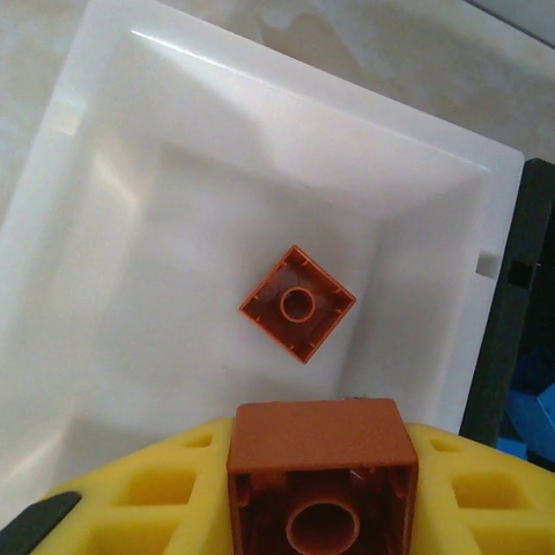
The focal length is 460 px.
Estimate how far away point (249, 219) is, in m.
0.187
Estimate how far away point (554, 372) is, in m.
0.187
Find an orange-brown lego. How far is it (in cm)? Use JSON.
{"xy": [320, 444], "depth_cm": 7.3}
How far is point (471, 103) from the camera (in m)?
0.216
